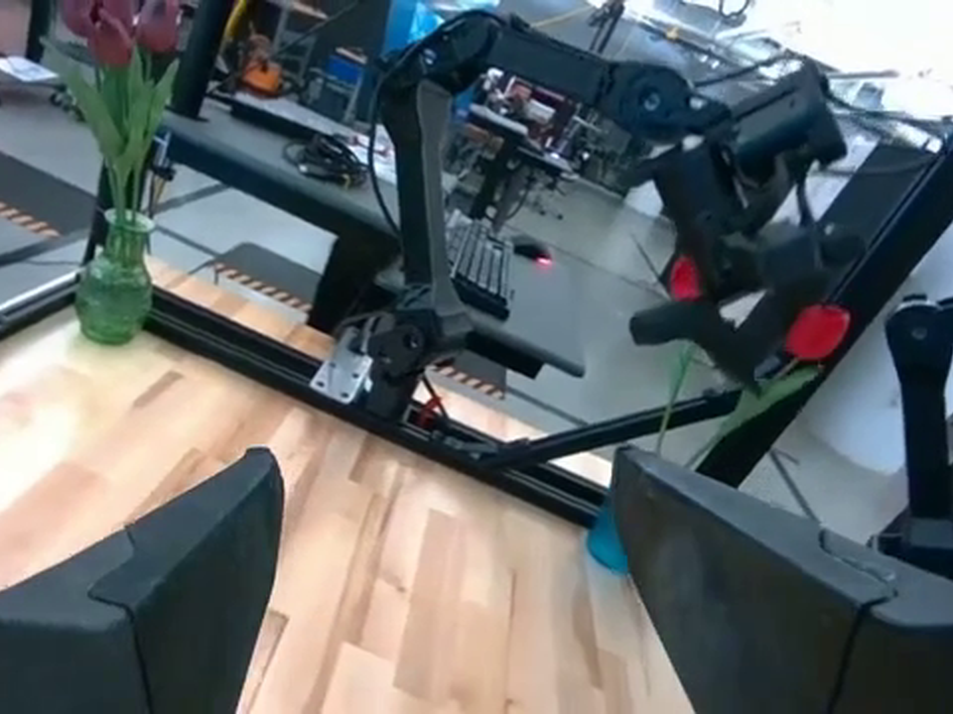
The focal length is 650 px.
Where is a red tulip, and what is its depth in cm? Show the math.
Pixel: (818, 328)
Edge pixels: (800, 358), (835, 305)
Size in pixels = √((835 - 800)² + (358 - 305)²) = 64 px
Physical size ≈ 5.0 cm
Depth = focal length · physical size / size in pixels = 650 · 5.0 / 64 = 50.8 cm
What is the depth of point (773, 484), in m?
3.34
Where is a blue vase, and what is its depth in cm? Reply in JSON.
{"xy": [602, 558], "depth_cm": 69.4}
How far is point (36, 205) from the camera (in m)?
2.82
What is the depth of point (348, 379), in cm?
75.7
